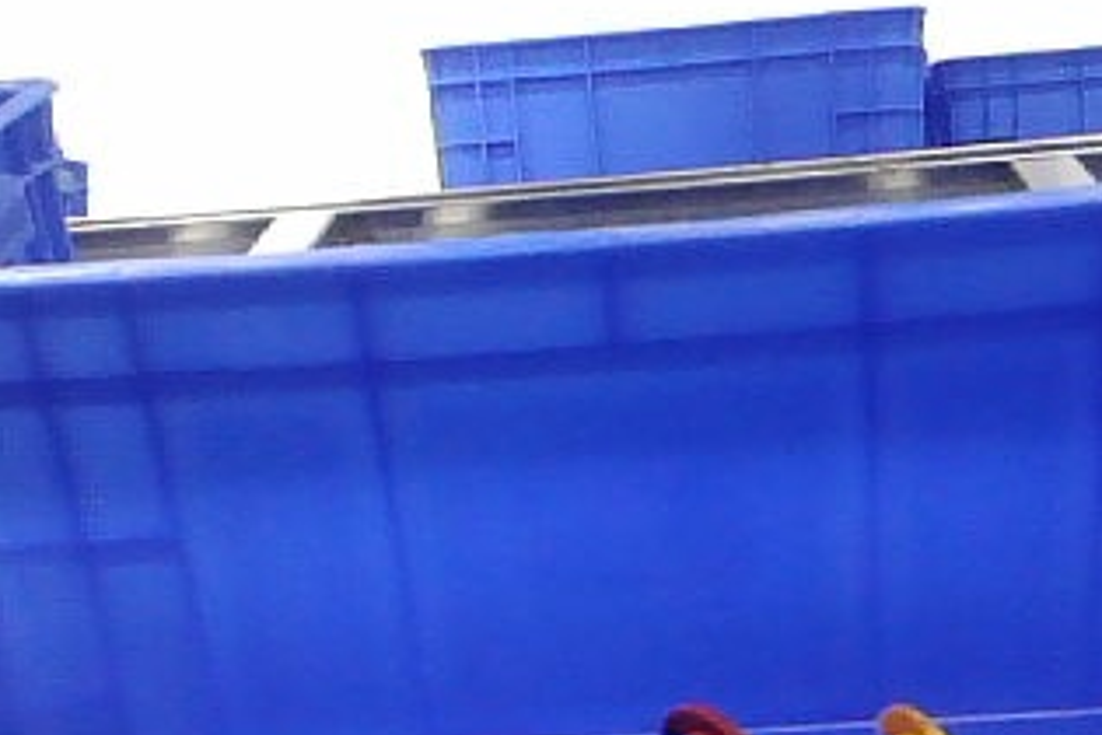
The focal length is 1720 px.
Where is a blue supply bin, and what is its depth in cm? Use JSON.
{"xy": [788, 89], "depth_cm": 148.1}
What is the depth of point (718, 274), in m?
0.467
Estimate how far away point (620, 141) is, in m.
1.499
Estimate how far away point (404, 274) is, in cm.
47.0
